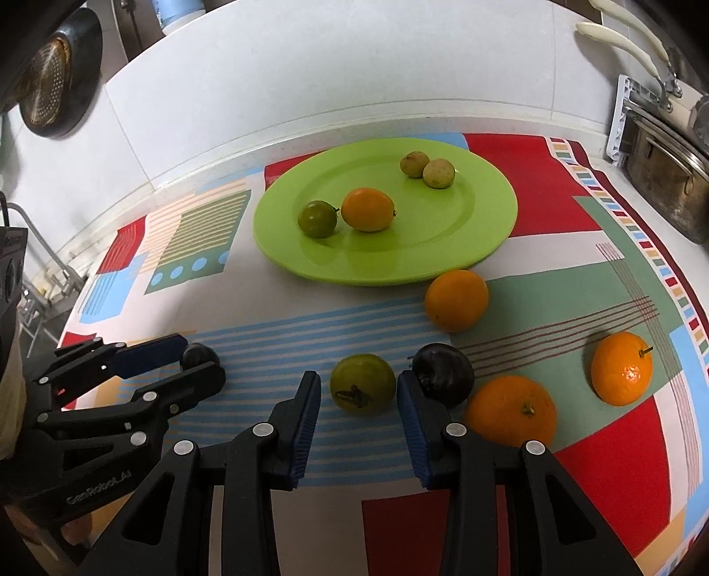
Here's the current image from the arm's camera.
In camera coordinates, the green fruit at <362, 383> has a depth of 11 centimeters.
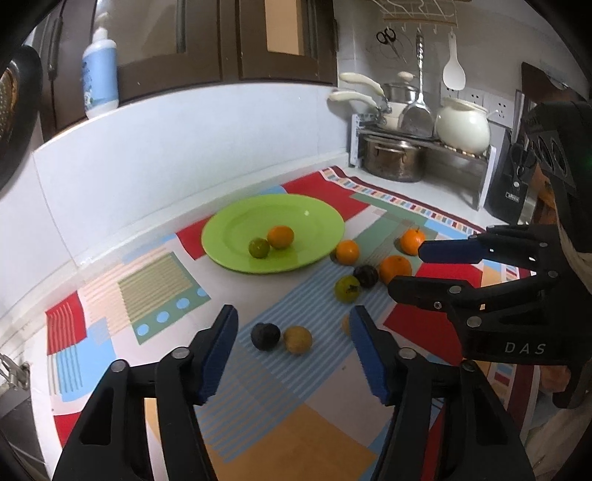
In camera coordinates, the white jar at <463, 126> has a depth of 35 centimeters.
